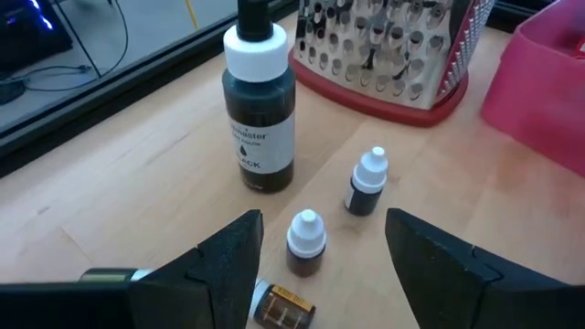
Q: Report the 3D vector pointing from the gripper's fingertips to the white collar. Axes: x right, y down, z forward. Units: centimeters.
A: (-2.6, -6.2, 1.0)
Q: Tell me where the small jar is, measured from the fingertips: x, y, z in centimeters, camera axes x right, y down, z forward.
A: (-1.7, 4.2, 1.8)
